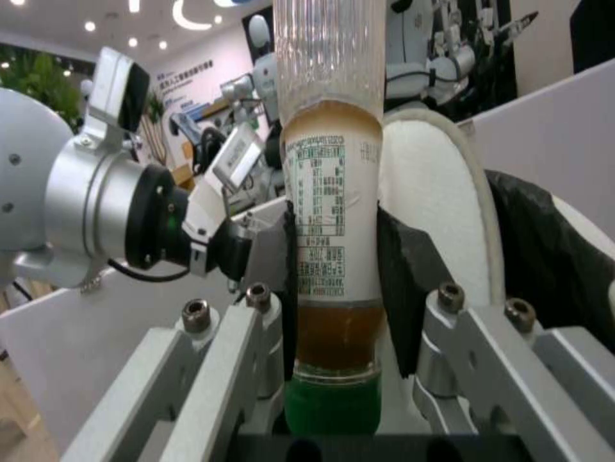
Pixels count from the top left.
Operator: Range to pixel (x=429, y=47)? Roughly is fine.
Robot: 977 mm
Operator: If I'm looking through this camera, how far away is pixel (x=180, y=289)? Roughly is fine.
Robot: 570 mm
Operator: What distance is pixel (x=97, y=140) from the camera at? Roughly is fine.
Robot: 250 mm
Operator: I'd like the distance from the camera to pixel (x=310, y=56). Roughly is fine.
Robot: 118 mm
Operator: Any idea how far pixel (x=429, y=47) is from pixel (x=97, y=140)? Roughly is fine.
Robot: 991 mm
